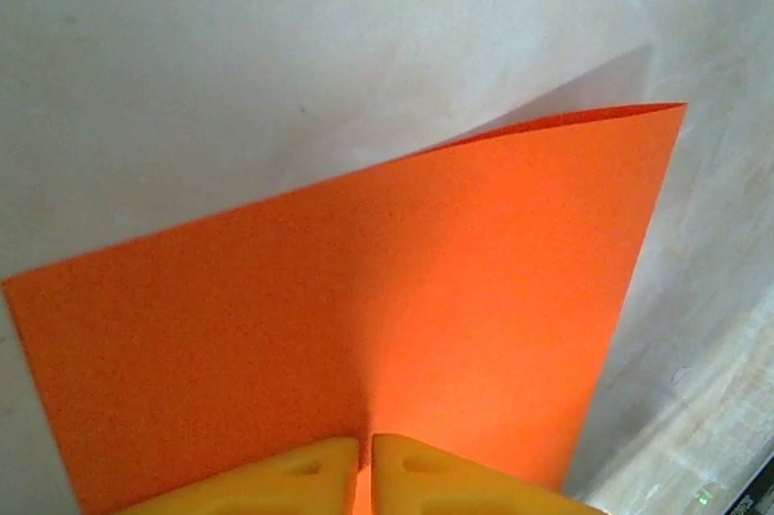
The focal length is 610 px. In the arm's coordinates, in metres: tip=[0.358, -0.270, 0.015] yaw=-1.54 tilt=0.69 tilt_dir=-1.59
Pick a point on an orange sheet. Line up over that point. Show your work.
Orange sheet: at (429, 298)
Spot straight below the gripper: (355, 459)
Error right in the picture ≈ 0.013 m
Error up in the picture ≈ 0.026 m
Picture right, in the arm's axes = (cos(yaw), sin(yaw)) = (cos(-1.54), sin(-1.54)) = (0.031, -1.000)
Picture up, in the arm's axes = (-sin(yaw), cos(yaw)) = (1.000, 0.031)
Move = error right · picture right + error up · picture up = 0.013 · (0.031, -1.000) + 0.026 · (1.000, 0.031) = (0.026, -0.012) m
Goal = tip + move = (0.358, -0.270) + (0.026, -0.012) = (0.384, -0.282) m
Distance to move = √(0.026² + (-0.012)²) = 0.029 m
Lined up before moving (within 0.02 m)? 0.029 ≥ 0.02, so no
